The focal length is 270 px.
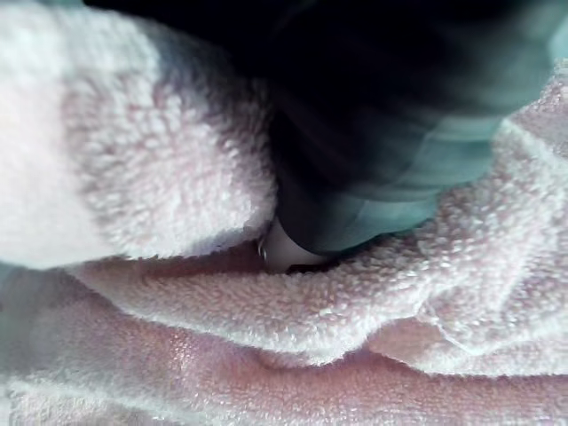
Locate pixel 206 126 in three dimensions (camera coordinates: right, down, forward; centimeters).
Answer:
(-2.2, -2.4, 6.9)

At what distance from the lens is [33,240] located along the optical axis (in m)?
0.07

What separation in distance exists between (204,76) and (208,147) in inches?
0.65

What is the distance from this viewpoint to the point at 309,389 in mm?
92

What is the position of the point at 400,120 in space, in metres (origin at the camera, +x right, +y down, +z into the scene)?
(0.022, -0.020, 0.054)

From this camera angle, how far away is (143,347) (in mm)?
94

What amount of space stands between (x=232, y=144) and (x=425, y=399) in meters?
0.10

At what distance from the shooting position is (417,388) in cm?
9.1

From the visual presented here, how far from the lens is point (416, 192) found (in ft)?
0.22

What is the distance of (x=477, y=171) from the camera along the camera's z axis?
0.07 meters

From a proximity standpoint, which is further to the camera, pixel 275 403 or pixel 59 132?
pixel 275 403

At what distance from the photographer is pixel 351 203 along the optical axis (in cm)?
6.7

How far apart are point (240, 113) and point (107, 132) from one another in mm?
31

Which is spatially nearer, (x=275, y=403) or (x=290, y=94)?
(x=290, y=94)

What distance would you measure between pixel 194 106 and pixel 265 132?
0.062 ft

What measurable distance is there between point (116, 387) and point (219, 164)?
89 mm

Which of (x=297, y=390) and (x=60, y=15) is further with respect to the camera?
(x=297, y=390)

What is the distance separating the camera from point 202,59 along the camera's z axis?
0.208ft

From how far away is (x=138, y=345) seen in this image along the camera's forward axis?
9.4 cm

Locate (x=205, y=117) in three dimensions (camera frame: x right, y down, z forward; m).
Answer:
(-0.022, -0.026, 0.068)

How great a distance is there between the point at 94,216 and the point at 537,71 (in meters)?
0.10
